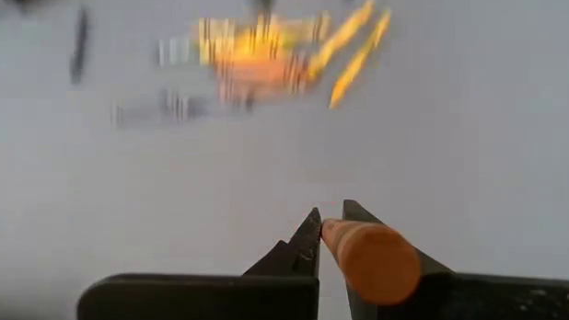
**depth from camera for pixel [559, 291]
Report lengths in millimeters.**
33 millimeters

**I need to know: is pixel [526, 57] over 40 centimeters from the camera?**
no

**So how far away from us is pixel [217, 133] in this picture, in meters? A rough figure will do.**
0.26 meters

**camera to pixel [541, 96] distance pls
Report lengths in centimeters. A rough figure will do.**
22 centimeters

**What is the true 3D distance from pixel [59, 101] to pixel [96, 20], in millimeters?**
105 millimeters

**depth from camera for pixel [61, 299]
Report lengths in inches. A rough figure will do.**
9 inches

